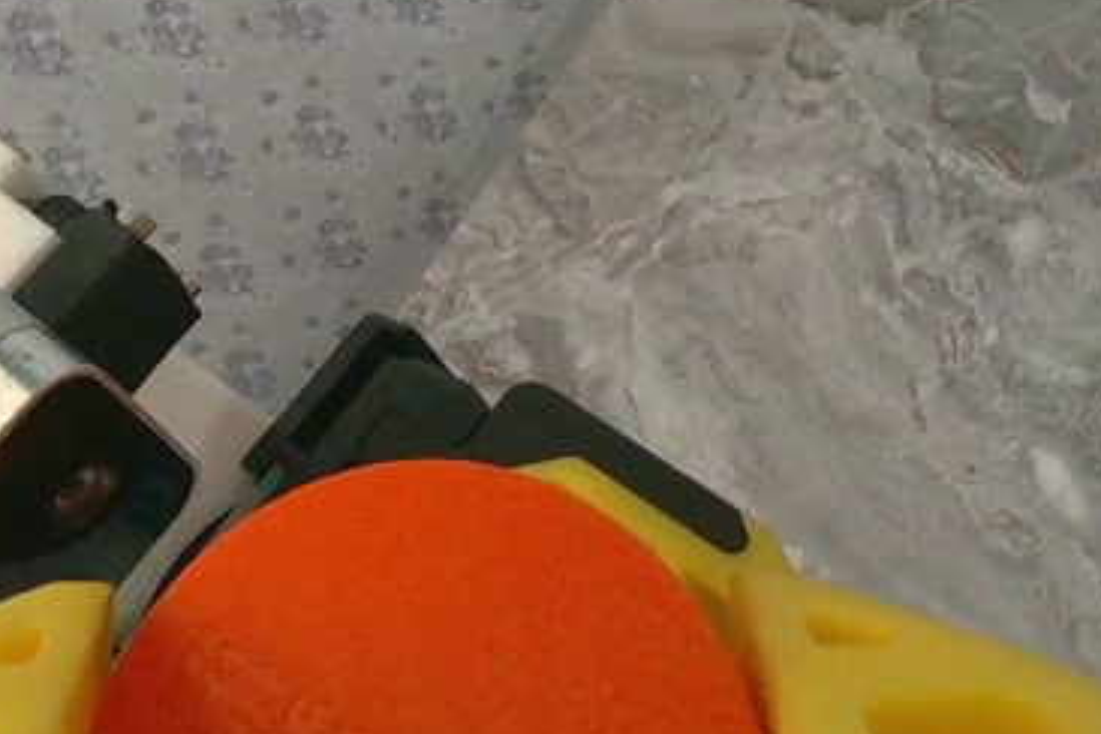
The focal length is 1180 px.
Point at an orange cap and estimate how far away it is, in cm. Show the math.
Pixel: (428, 693)
Edge pixels: (106, 688), (747, 688)
Span in pixels = 747 - 106 = 641 px
Real span ≈ 4.4 cm
Distance from the camera = focal length * real span / span in pixels = 1180 * 4.4 / 641 = 8.1 cm
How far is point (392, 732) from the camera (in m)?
0.079
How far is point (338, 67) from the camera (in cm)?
81.9
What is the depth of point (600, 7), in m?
0.887
